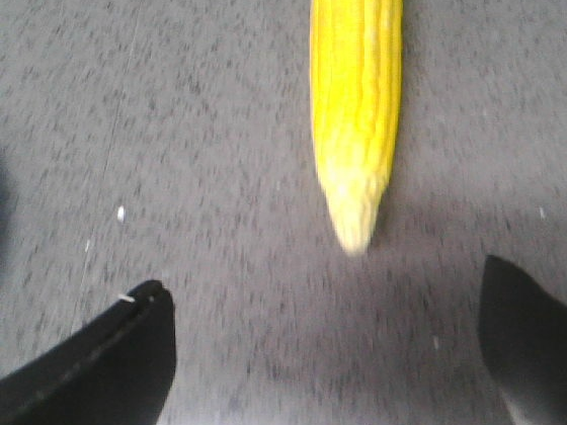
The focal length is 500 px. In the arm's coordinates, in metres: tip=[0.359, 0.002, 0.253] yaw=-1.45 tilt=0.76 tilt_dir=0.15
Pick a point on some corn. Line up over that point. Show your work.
Corn: at (356, 8)
Going straight down, the gripper lands at: (340, 351)
Gap right in the image: about 0.013 m
Gap up in the image: about 0.161 m
Image right, in the arm's axes = (cos(yaw), sin(yaw)) = (cos(-1.45), sin(-1.45)) = (0.121, -0.993)
Image up, in the arm's axes = (-sin(yaw), cos(yaw)) = (0.993, 0.121)
Move = gap right * image right + gap up * image up = 0.013 * (0.121, -0.993) + 0.161 * (0.993, 0.121) = (0.161, 0.007) m
Target = tip + move = (0.359, 0.002) + (0.161, 0.007) = (0.520, 0.009) m
Distance to move = sqrt(0.161^2 + 0.007^2) = 0.161 m
Lined up already (within 0.02 m)? 0.161 >= 0.02, so no
